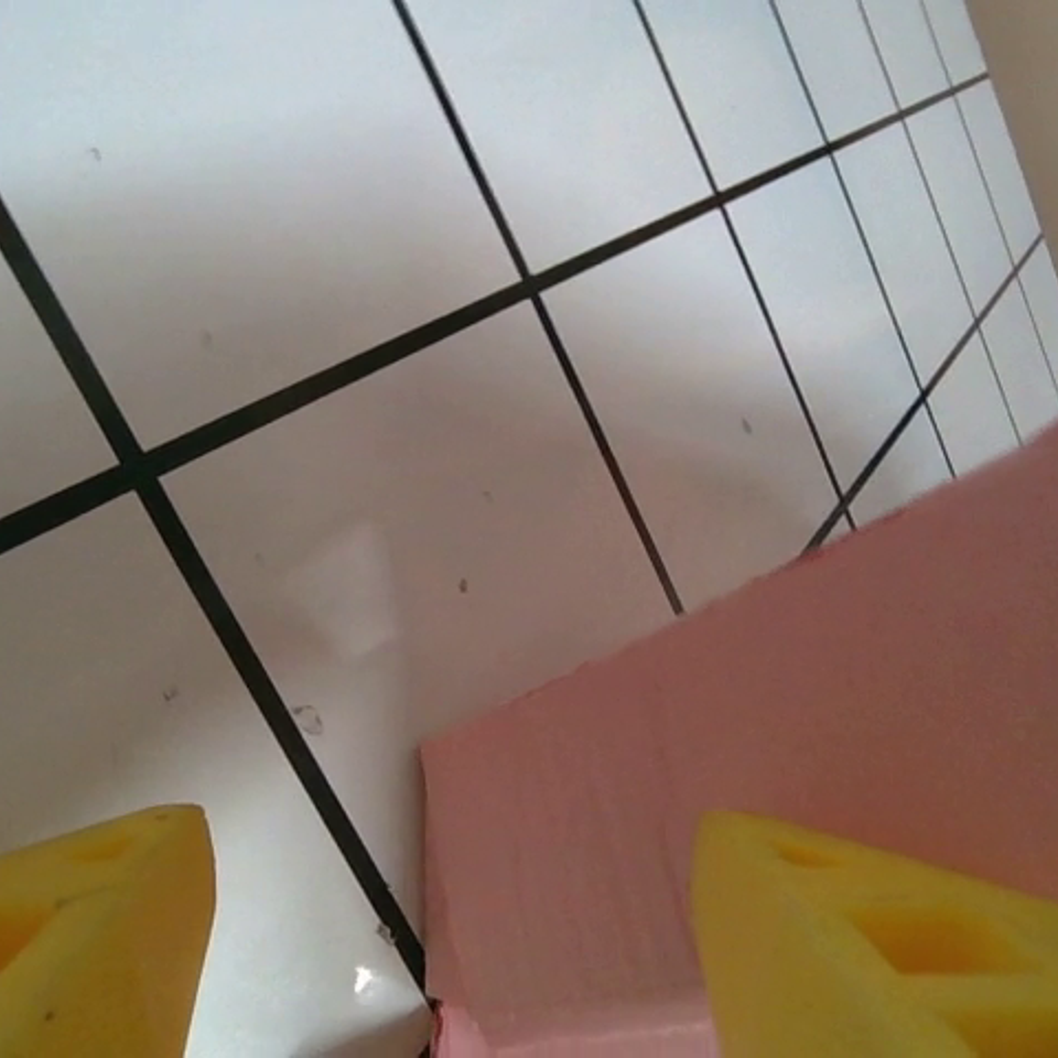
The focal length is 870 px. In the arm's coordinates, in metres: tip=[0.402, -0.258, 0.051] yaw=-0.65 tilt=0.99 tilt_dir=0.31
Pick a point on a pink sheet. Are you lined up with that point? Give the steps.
Pink sheet: pixel (924, 693)
Spot straight below the gripper: (259, 839)
Offset right in the picture ≈ 0.024 m
Offset up in the picture ≈ 0.015 m
Picture right, in the arm's axes = (cos(yaw), sin(yaw)) = (cos(-0.65), sin(-0.65)) = (0.796, -0.605)
Picture up, in the arm's axes = (-sin(yaw), cos(yaw)) = (0.605, 0.796)
Move = offset right * picture right + offset up * picture up = 0.024 * (0.796, -0.605) + 0.015 * (0.605, 0.796) = (0.028, -0.003) m
New position = tip + move = (0.402, -0.258) + (0.028, -0.003) = (0.430, -0.261) m
Length of the move = sqrt(0.028^2 + (-0.003)^2) = 0.028 m
Lined up (within 0.02 m)? 0.028 >= 0.02, so no
